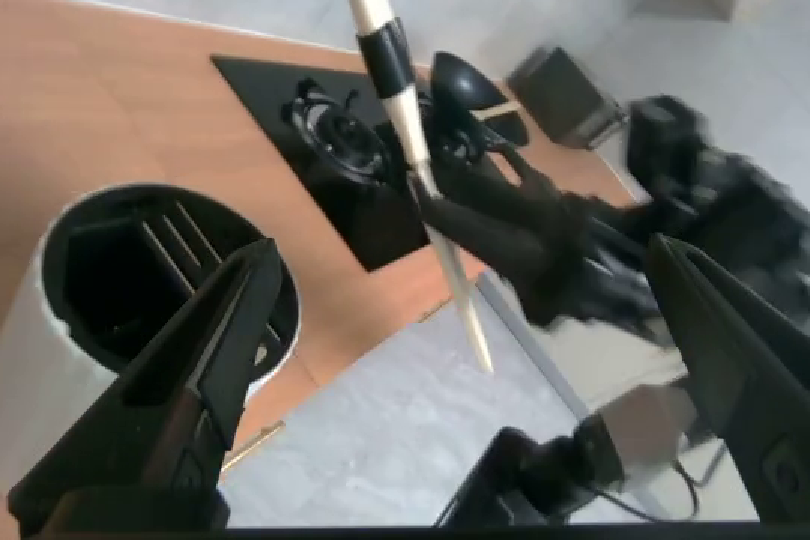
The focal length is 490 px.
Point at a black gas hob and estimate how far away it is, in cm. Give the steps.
Location: (355, 178)
Edges: (285, 63), (420, 246)
Size in the image = sqrt((420 - 285)^2 + (246 - 63)^2) = 227 px
True size ≈ 41.3 cm
Depth = focal length * true size / size in the image = 490 * 41.3 / 227 = 89.1 cm
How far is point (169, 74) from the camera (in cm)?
65.8
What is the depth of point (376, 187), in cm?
89.7
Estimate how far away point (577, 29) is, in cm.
184.5
